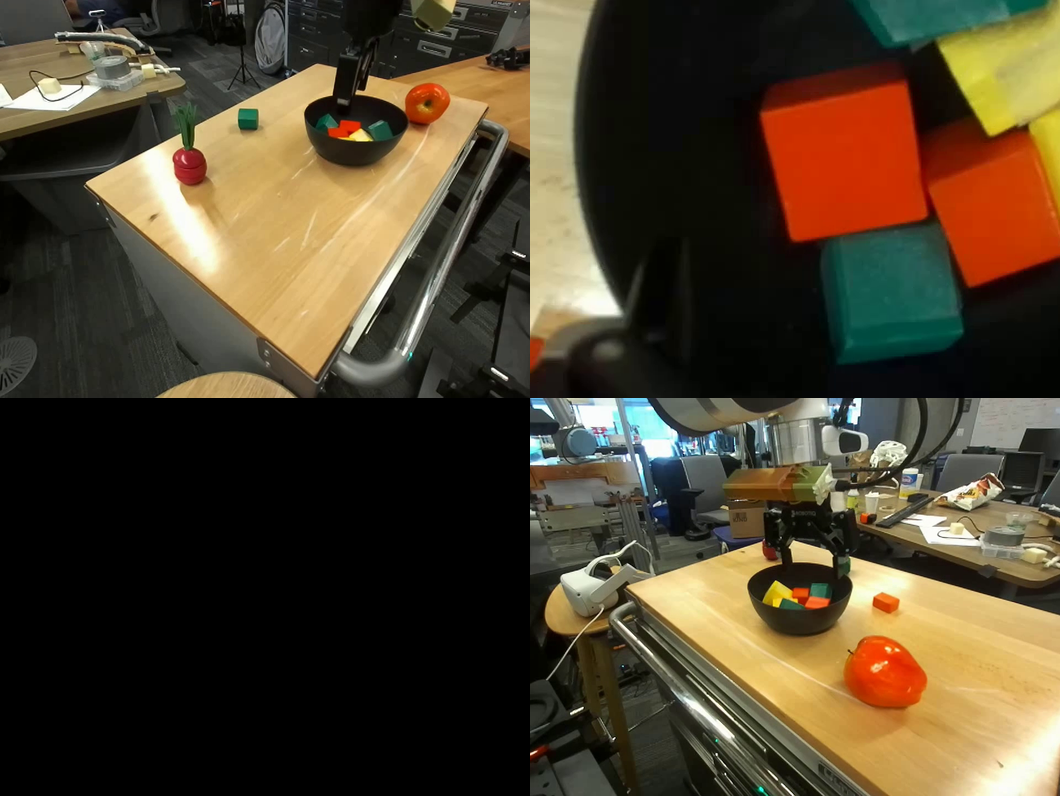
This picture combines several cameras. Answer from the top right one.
> Any idea how wide the green cube @ (897, 294) is?
A) 1.0 inches B) 1.4 inches
B) 1.4 inches
> Please tell me the depth of the green cube @ (897, 294) as seen from the camera.
A) 12.4 inches B) 8.1 inches C) 29.1 inches D) 19.0 inches
B) 8.1 inches
